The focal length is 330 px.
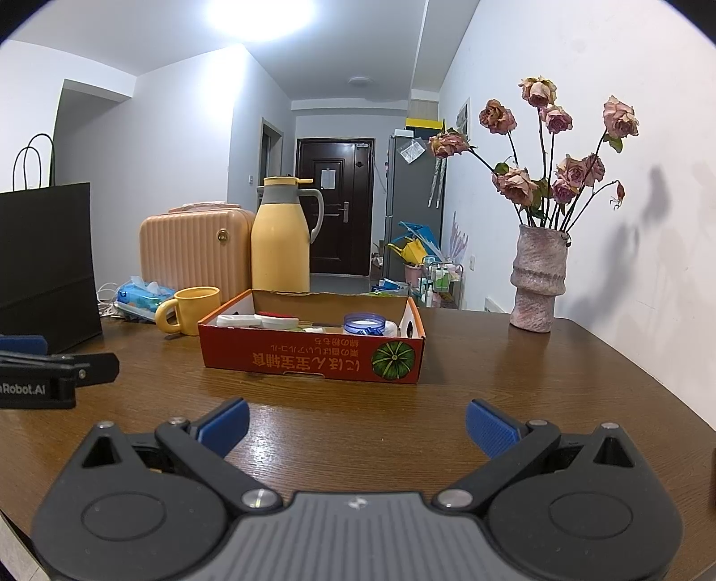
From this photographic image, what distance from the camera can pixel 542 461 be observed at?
0.07 meters

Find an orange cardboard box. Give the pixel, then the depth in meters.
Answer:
(313, 358), 0.454 meters

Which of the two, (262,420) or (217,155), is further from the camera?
(217,155)

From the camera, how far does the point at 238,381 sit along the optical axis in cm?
44.5

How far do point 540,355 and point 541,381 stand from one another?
0.400 ft

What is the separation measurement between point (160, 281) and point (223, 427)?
30.94 inches

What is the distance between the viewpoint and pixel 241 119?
104.95 inches

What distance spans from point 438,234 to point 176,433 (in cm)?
330.5

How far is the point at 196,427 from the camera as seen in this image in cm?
9.0

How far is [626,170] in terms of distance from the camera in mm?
534

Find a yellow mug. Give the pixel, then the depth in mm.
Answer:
(189, 311), 576 mm

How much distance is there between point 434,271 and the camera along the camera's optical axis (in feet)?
7.13

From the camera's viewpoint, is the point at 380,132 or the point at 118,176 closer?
the point at 118,176

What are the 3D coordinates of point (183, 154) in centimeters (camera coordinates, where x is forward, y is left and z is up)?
(256.3, 167.4, 160.2)

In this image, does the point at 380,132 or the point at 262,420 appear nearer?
the point at 262,420

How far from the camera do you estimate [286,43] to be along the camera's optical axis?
92.78 inches

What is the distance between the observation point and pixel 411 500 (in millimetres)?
55

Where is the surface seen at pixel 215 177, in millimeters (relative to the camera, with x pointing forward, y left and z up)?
(2635, 1312, 1325)

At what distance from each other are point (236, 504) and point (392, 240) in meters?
3.30

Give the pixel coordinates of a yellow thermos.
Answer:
(281,237)

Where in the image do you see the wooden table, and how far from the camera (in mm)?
(358, 402), 412 mm
